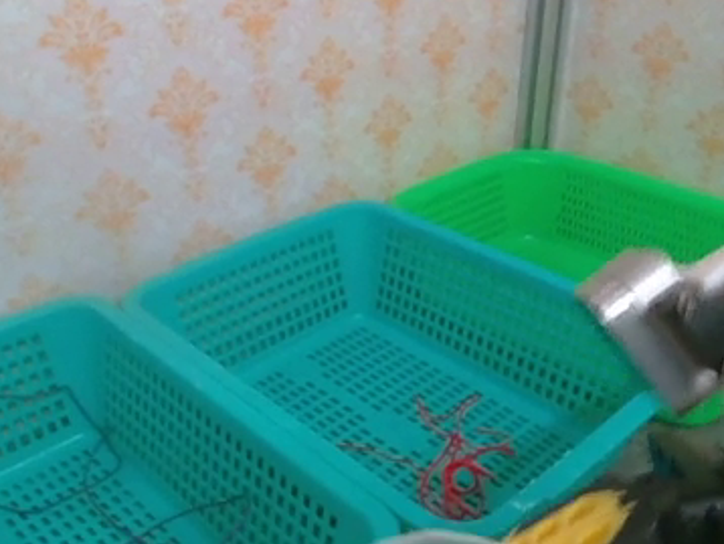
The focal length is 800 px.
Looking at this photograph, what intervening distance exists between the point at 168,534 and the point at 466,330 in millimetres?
291

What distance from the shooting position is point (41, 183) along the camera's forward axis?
565mm

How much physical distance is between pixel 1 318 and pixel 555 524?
1.494 ft

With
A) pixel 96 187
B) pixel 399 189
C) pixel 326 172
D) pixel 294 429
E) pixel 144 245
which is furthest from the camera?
pixel 399 189

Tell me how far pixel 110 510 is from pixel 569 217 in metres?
0.566

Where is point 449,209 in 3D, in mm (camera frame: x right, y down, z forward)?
(90, -63, 818)

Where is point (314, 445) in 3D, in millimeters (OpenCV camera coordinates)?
(-27, 98, 443)

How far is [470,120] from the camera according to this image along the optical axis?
850mm

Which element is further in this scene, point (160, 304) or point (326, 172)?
point (326, 172)

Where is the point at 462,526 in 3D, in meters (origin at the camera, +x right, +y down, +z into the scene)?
(0.050, 0.127, 0.388)

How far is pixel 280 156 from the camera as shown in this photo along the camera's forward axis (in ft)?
2.287

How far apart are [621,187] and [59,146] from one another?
1.775ft

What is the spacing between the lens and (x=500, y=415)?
61.9 cm

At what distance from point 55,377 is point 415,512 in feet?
1.046

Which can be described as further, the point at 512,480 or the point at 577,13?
the point at 577,13

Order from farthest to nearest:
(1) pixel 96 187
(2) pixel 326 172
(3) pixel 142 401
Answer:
(2) pixel 326 172
(1) pixel 96 187
(3) pixel 142 401

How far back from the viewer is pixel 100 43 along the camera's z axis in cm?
56.1

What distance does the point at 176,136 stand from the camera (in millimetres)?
625

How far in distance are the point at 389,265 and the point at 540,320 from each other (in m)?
0.162

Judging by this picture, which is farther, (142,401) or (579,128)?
(579,128)

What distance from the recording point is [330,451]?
0.438 m

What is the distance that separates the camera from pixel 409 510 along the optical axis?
0.399 metres

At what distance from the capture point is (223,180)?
0.667m
